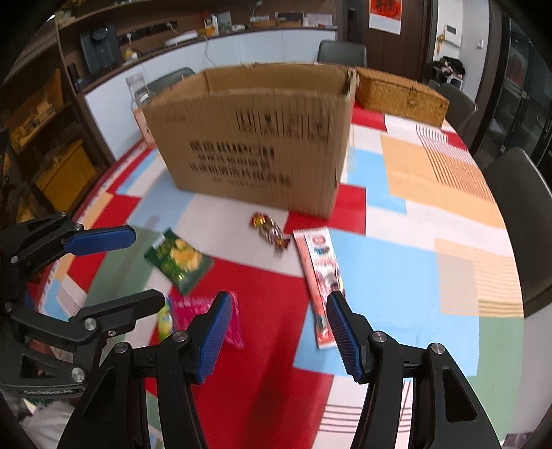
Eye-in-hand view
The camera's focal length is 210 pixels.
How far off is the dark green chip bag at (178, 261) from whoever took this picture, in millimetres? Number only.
223

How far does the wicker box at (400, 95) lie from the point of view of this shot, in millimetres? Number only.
378

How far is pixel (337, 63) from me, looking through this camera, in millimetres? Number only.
1160

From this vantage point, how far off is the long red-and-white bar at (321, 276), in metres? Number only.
0.20

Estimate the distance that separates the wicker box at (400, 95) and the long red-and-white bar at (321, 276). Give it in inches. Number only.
20

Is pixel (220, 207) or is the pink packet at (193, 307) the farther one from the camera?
pixel (220, 207)

